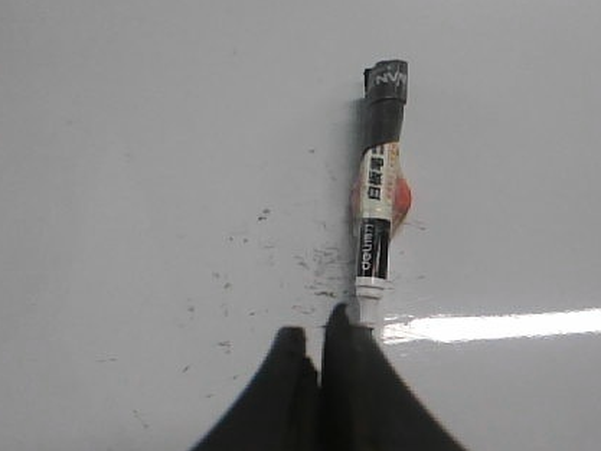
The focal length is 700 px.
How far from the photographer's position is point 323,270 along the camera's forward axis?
1.152ft

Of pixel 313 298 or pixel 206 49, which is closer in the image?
pixel 313 298

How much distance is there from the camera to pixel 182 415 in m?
0.340

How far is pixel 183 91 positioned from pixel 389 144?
0.115 m

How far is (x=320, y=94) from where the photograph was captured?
37.0cm

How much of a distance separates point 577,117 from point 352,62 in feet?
0.393

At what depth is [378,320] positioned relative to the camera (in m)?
0.343

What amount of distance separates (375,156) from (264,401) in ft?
0.813

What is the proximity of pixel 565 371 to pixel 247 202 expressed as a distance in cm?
17.5

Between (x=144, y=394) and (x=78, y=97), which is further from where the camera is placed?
(x=78, y=97)

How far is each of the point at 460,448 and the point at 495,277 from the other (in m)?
0.274

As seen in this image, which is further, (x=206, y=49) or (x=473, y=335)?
(x=206, y=49)

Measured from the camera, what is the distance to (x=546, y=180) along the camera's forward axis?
35.4 centimetres

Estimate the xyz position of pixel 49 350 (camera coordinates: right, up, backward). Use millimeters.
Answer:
(-121, -61, -350)

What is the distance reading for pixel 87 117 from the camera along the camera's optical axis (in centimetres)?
37.4

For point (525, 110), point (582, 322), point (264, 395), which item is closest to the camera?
point (264, 395)

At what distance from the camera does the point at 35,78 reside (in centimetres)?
38.0

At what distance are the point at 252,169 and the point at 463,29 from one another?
0.442ft

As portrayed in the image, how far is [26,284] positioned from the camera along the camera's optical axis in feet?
1.173

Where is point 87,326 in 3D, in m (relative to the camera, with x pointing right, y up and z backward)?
(-0.104, -0.049, -0.352)

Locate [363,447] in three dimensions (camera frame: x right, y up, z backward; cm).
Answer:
(0.8, -2.6, -8.4)

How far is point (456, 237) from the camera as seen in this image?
0.351 m

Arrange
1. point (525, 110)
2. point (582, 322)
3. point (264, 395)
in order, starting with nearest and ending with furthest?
point (264, 395) → point (582, 322) → point (525, 110)
